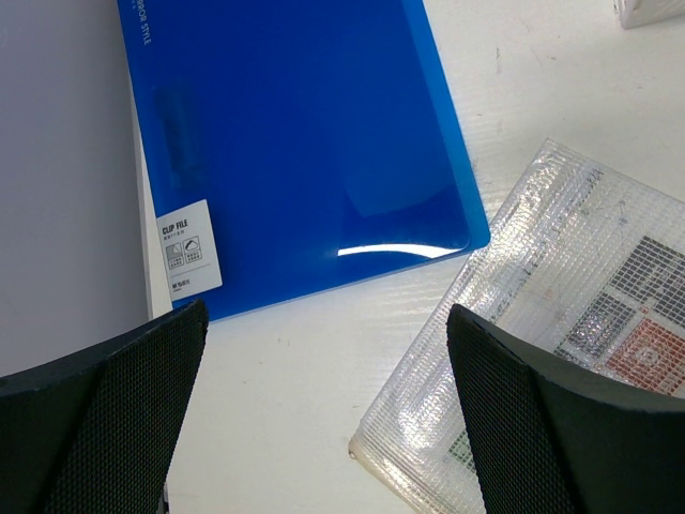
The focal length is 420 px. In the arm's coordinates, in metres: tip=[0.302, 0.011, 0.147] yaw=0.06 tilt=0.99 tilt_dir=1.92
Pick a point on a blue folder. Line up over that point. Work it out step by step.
Blue folder: at (289, 138)
Going straight down, the gripper lands at: (418, 296)
Gap right in the picture ≈ -0.093 m
Gap up in the picture ≈ 0.114 m
Picture right, in the arm's axes = (cos(yaw), sin(yaw)) = (cos(0.06), sin(0.06)) = (0.998, 0.060)
Picture up, in the arm's axes = (-sin(yaw), cos(yaw)) = (-0.060, 0.998)
Move = gap right × picture right + gap up × picture up = -0.093 × (0.998, 0.060) + 0.114 × (-0.060, 0.998) = (-0.100, 0.108) m
Goal = tip + move = (0.302, 0.011) + (-0.100, 0.108) = (0.202, 0.119) m
Distance to move = √((-0.100)² + 0.108²) = 0.147 m
Lined up before moving (within 0.02 m)? 0.147 ≥ 0.02, so no
